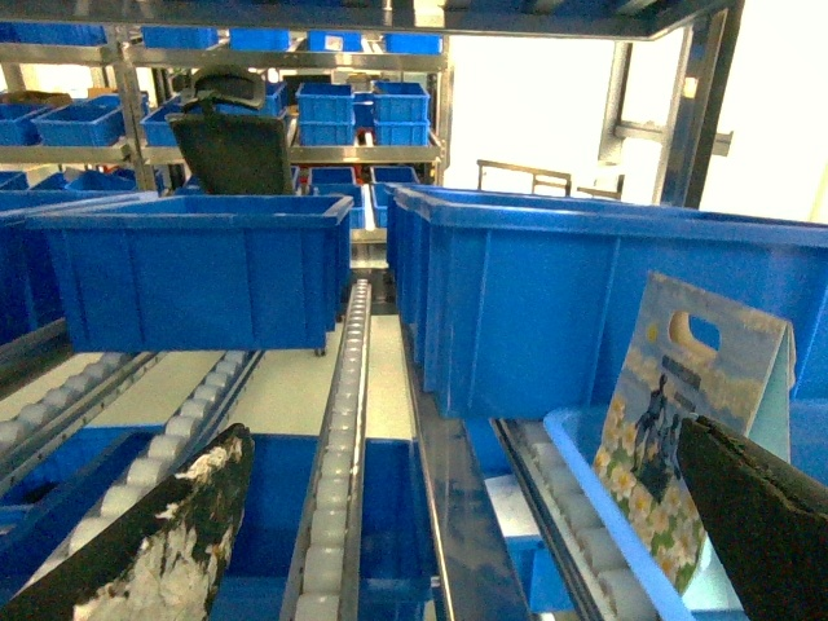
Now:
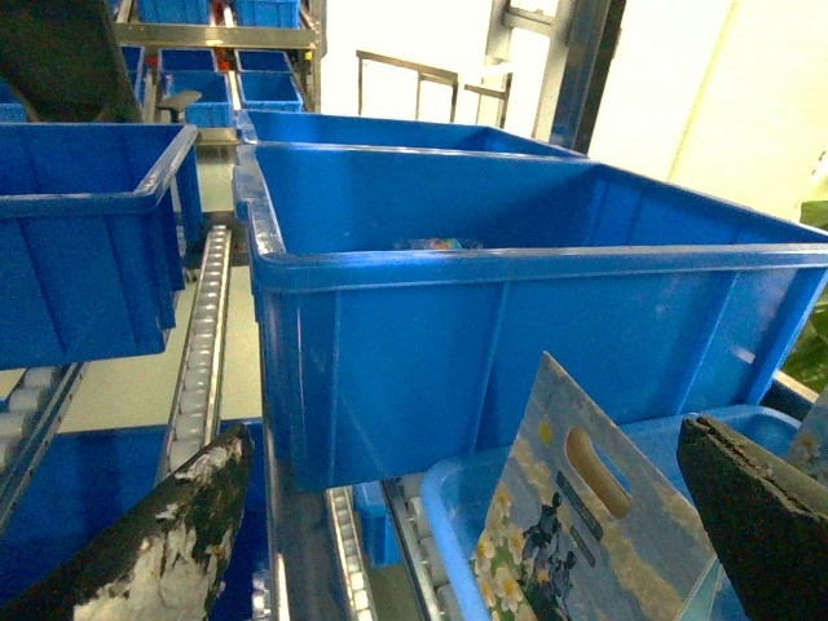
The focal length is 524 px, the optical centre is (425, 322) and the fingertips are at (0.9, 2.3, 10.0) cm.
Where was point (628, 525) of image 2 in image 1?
[719, 359]
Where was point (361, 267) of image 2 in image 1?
[506, 209]
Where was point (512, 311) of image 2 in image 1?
[623, 265]
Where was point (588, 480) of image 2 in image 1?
[687, 348]
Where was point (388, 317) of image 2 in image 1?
[523, 256]
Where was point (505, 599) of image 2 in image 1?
[620, 491]
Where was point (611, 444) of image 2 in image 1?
[703, 306]
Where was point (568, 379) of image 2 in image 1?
[669, 280]
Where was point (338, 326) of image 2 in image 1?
[485, 257]
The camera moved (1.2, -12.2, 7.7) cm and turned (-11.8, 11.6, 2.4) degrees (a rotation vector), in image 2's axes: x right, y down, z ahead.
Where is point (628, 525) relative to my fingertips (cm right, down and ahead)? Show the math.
Same point in image 1: (719, 359)
Lens distortion: small
With the camera's turn undone = (719, 359) rotated by (11.8, -11.6, -2.4) degrees = (593, 242)
Shift in y = 242 - 525 = -283 px
Pixels from centre = 242 - 322 = -80 px
Depth = (focal length * move down - pixels from centre * move ahead) / shift = (524 * (-12.2) - (-80) * 7.7) / (-283) = (-6392.8 - (-616)) / (-283) = -5776.8 / (-283) = 20.4 cm
Right of the camera = (x - centre x) * depth / focal length = (628 - 425) * 20.4 / 524 = 7.9 cm
Down from the camera = (y - centre y) * depth / focal length = (525 - 322) * 20.4 / 524 = 7.9 cm
Offset = (right, down, depth) - fingertips = (7.9, 7.9, 20.4) - (0.9, 2.3, 10.0) = (7.0, 5.6, 10.4) cm
Between the fingers? no
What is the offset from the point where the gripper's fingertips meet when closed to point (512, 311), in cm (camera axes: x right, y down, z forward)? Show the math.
Same point in image 1: (623, 265)
Lens distortion: small
With the camera's turn undone = (623, 265) rotated by (11.8, -11.6, -2.4) degrees = (510, 151)
Shift in y = 151 - 311 = -160 px
Pixels from centre = 151 - 322 = -171 px
Depth = (focal length * move down - pixels from centre * move ahead) / shift = (524 * (-12.2) - (-171) * 7.7) / (-160) = (-6392.8 - (-1316.7)) / (-160) = -5076.1 / (-160) = 31.7 cm
Right of the camera = (x - centre x) * depth / focal length = (512 - 425) * 31.7 / 524 = 5.3 cm
Down from the camera = (y - centre y) * depth / focal length = (311 - 322) * 31.7 / 524 = -0.7 cm
Offset = (right, down, depth) - fingertips = (5.3, -0.7, 31.7) - (0.9, 2.3, 10.0) = (4.4, -3.0, 21.7) cm
Between the fingers? no
